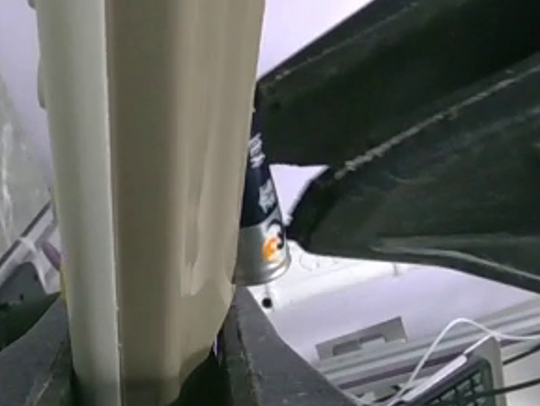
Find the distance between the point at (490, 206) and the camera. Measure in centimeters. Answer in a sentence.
In this image, the depth of the point at (490, 206) is roughly 11.0cm.
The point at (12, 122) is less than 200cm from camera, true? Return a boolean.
True
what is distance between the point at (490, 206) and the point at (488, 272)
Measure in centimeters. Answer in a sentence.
The straight-line distance between the point at (490, 206) and the point at (488, 272) is 1.7cm.
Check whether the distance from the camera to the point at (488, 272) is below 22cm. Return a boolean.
True
